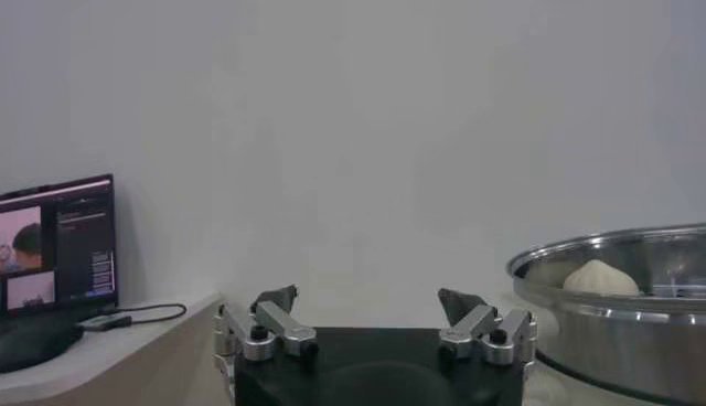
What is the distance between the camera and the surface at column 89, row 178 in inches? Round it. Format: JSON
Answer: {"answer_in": 27}
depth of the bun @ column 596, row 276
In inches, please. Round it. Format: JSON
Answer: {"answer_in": 17}
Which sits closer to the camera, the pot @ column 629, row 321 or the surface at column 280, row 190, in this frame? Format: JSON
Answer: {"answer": "pot @ column 629, row 321"}
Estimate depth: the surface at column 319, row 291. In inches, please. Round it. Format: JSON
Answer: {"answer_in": 27}
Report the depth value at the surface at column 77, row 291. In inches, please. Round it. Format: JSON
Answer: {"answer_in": 26}
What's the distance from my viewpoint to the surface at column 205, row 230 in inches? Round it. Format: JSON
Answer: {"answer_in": 28}
